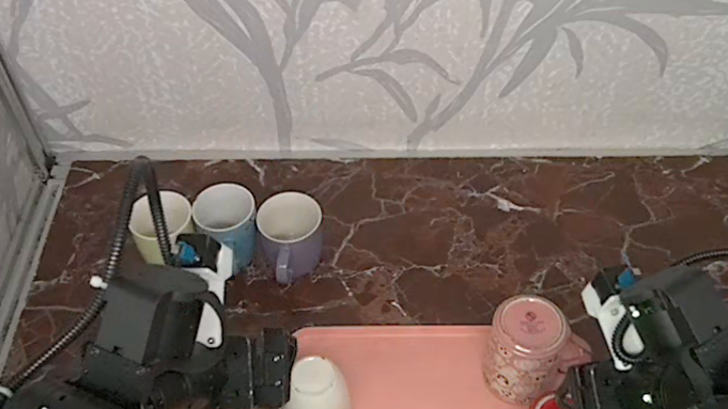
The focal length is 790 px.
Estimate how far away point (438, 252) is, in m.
1.128
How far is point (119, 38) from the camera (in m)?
1.113
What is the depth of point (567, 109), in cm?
122.7
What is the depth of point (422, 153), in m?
1.273
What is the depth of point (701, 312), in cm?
58.1
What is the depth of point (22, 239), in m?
1.198
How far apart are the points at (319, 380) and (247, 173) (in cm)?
45.5
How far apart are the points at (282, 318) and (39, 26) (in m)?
0.531
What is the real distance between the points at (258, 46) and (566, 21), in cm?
43.8
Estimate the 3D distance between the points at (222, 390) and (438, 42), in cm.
66.1
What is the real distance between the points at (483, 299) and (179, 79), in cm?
55.3
